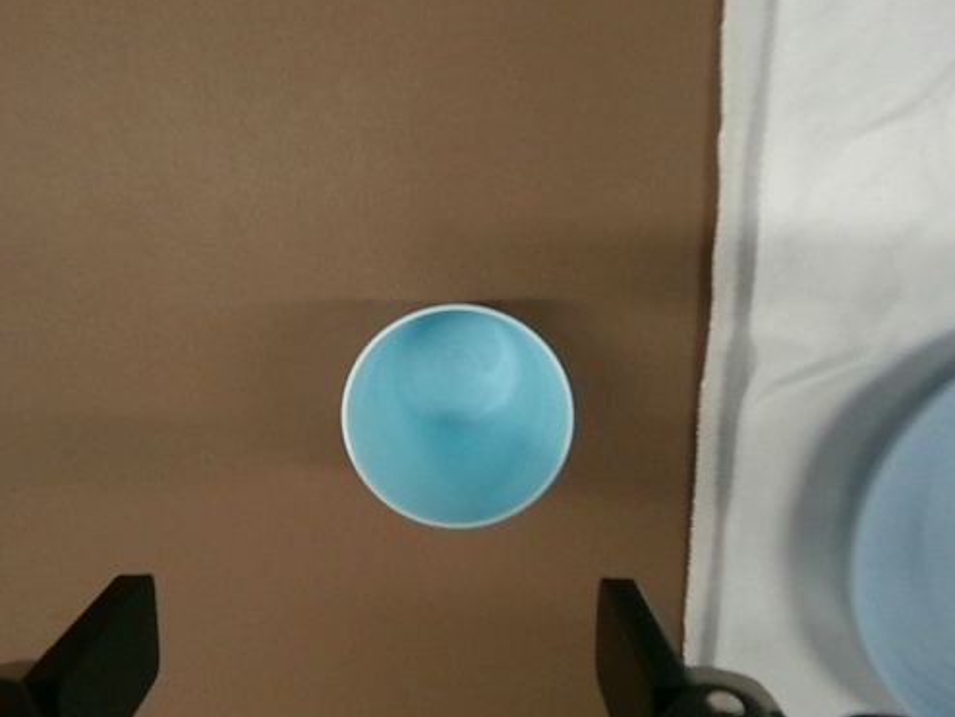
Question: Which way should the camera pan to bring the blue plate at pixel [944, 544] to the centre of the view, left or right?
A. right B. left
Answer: A. right

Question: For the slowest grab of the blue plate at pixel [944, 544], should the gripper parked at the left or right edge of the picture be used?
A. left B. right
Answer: A. left

